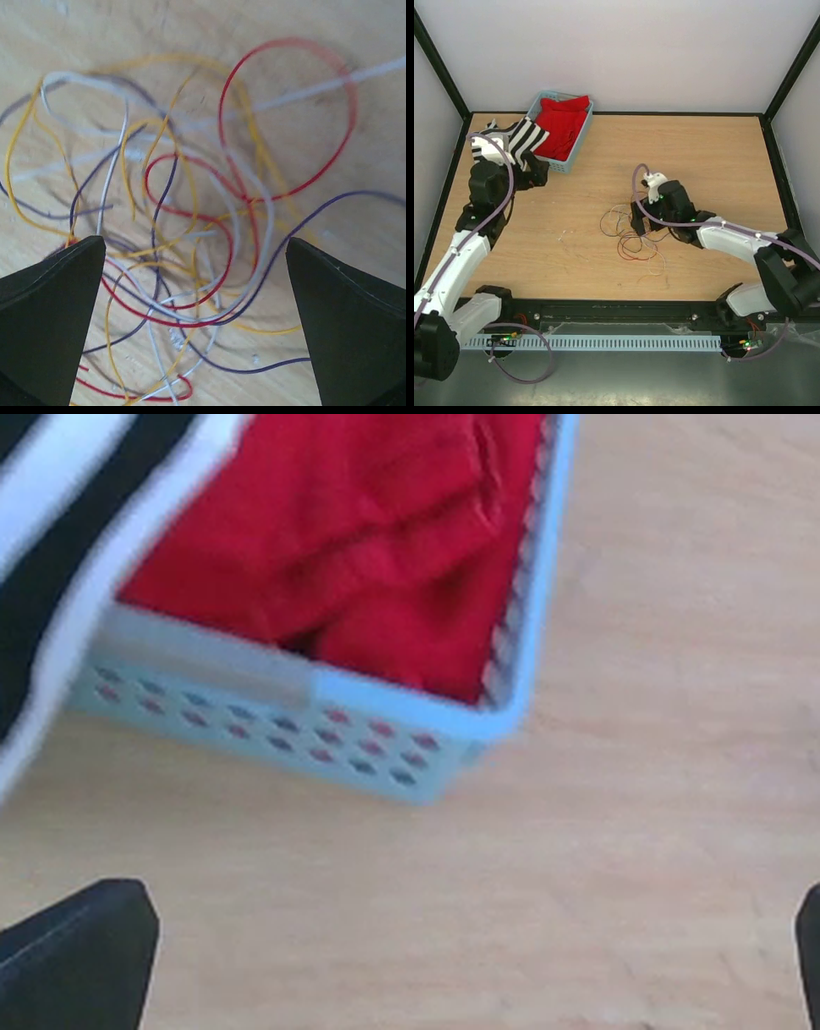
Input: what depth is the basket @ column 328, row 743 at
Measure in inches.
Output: 14.5 inches
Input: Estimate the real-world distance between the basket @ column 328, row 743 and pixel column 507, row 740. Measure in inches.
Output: 3.5 inches
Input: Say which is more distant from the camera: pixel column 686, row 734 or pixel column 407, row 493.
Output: Pixel column 686, row 734
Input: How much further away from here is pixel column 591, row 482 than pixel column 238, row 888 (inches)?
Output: 5.3 inches
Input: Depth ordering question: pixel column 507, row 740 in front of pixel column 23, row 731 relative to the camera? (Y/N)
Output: N
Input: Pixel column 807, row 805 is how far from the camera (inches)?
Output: 17.7 inches
